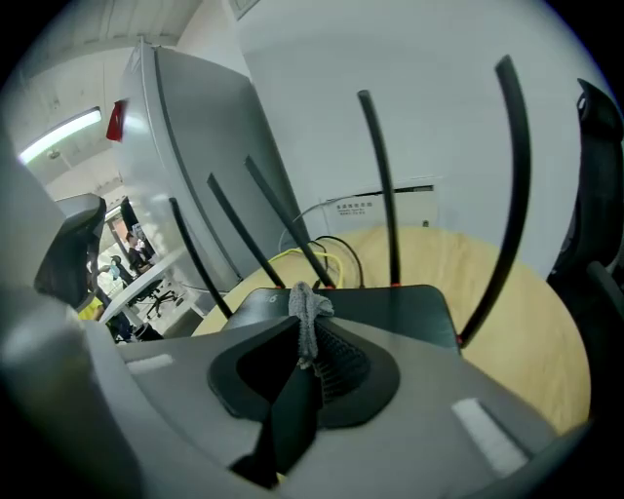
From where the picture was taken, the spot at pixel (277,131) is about 35.2 cm away.
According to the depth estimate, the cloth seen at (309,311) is 10.1 cm from the camera.
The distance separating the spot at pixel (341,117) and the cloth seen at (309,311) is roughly 38.0 cm.
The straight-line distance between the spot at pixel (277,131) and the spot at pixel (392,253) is 43.8 cm.
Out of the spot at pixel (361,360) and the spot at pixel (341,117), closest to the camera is the spot at pixel (361,360).
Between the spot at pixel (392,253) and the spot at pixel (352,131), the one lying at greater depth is the spot at pixel (352,131).
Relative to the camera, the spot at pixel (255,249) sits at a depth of 18.5 cm.
